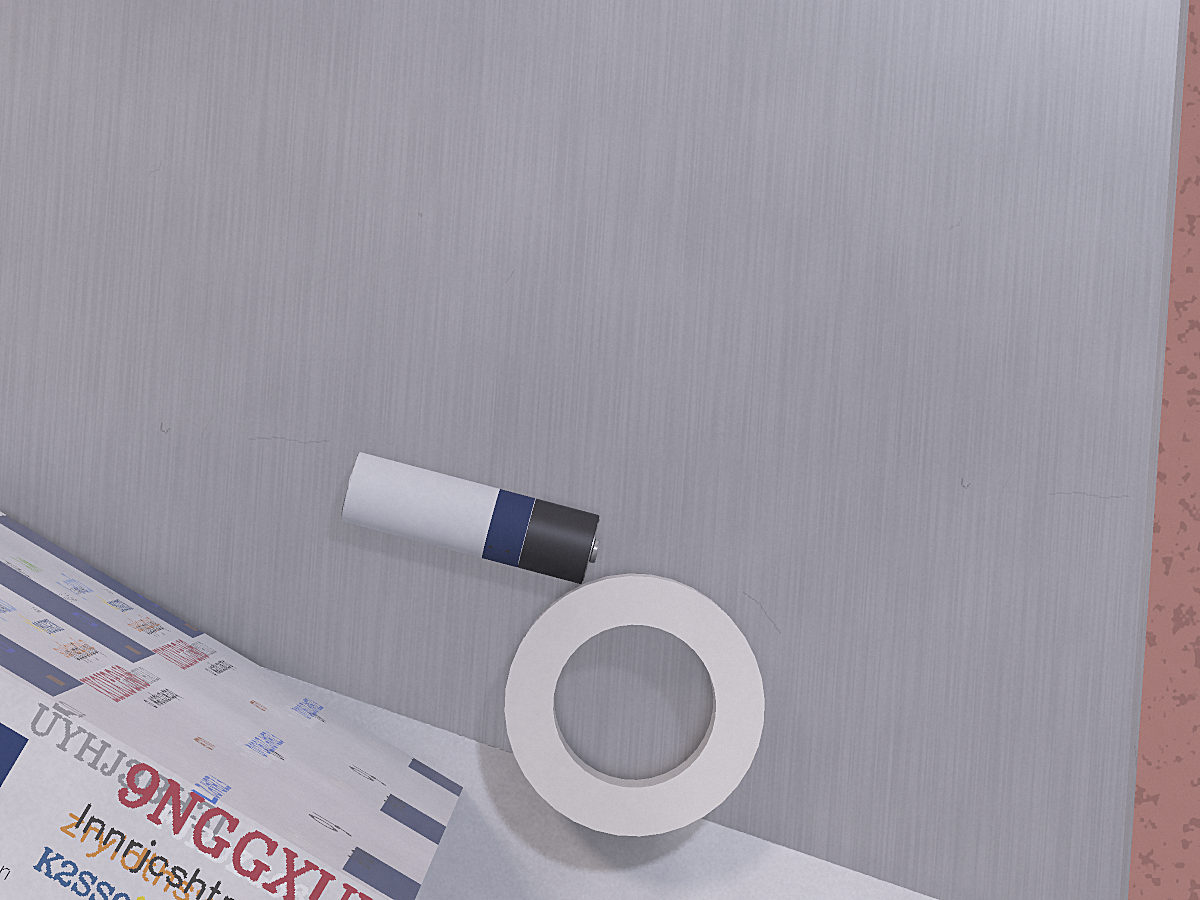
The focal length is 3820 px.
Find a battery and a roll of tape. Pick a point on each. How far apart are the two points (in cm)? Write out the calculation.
Battery: pixel (470, 518), depth ≈ 75.6 cm
Roll of tape: pixel (667, 790), depth ≈ 74.9 cm
Gap in the image plane ≈ 6.6 cm
Depth gap = 75.6 − 74.9 = 0.7 cm
Straight-line distance = √(gap in the image plane² + depth gap²) = √(6.6² + 0.7²) = 6.6 cm
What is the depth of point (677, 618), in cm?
75.0
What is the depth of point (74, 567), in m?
0.75
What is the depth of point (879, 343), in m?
0.77
